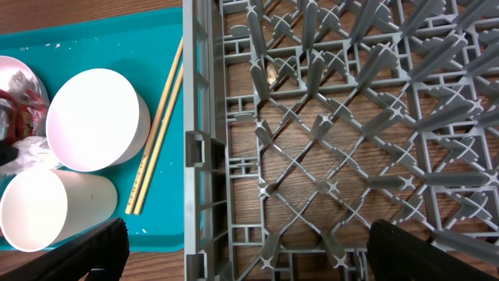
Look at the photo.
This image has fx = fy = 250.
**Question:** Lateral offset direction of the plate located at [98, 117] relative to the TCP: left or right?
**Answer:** left

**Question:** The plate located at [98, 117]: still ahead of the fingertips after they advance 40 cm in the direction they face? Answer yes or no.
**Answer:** no

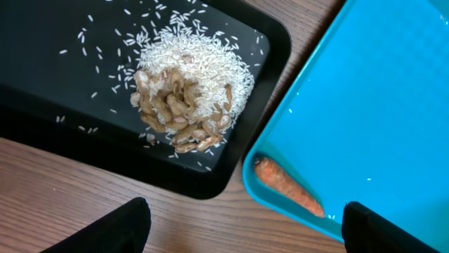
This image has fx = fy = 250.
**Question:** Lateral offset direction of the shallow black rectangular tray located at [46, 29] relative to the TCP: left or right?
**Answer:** left

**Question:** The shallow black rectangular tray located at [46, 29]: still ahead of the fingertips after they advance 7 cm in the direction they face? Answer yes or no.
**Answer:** yes

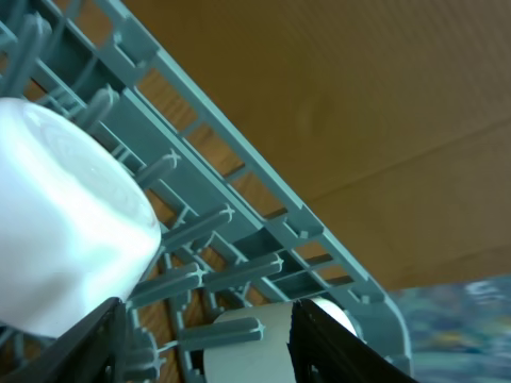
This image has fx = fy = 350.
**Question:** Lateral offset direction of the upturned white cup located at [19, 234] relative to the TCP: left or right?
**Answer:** left

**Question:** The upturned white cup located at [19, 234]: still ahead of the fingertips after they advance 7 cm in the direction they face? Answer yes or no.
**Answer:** no

